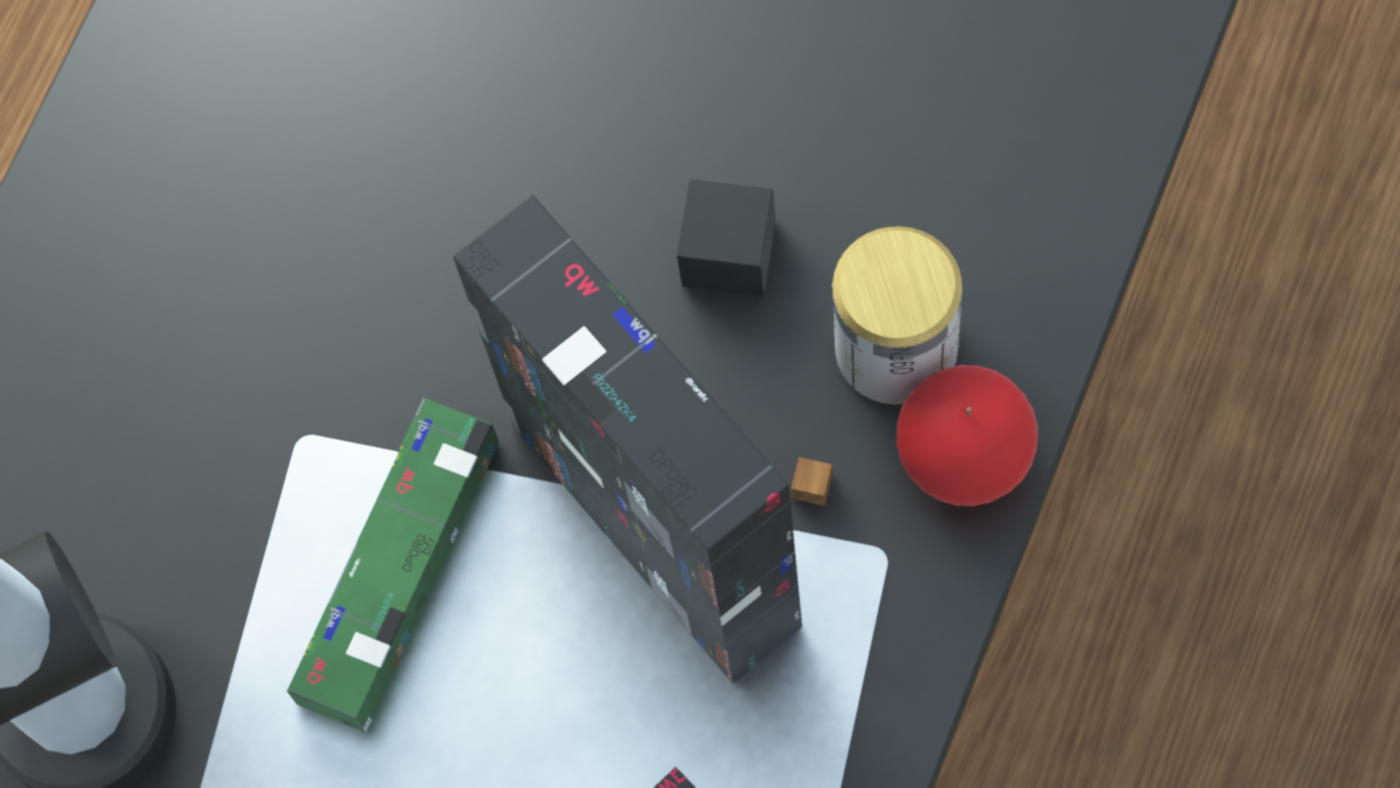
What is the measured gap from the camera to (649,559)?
5.776ft

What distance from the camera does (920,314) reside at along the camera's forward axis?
1.772 metres

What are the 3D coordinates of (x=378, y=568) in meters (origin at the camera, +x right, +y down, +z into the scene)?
(-0.188, 0.102, 1.818)

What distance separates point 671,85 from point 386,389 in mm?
263

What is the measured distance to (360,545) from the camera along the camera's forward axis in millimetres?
1823

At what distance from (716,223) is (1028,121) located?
21.5 cm

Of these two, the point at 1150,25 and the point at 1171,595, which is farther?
the point at 1171,595

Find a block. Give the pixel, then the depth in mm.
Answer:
(811, 481), 1837 mm

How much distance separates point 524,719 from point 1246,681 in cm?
94.9

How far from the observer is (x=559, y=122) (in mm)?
1944

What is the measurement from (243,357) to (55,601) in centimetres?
31.1

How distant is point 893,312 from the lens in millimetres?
1773

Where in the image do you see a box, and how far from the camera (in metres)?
[635,438], 1.575 metres

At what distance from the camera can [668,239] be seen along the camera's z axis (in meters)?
1.914

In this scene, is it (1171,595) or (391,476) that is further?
(1171,595)

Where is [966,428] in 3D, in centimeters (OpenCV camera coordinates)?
(15.3, 2.0, 178.4)

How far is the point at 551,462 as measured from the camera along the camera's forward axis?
1.839 metres

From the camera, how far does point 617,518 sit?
1.758 meters
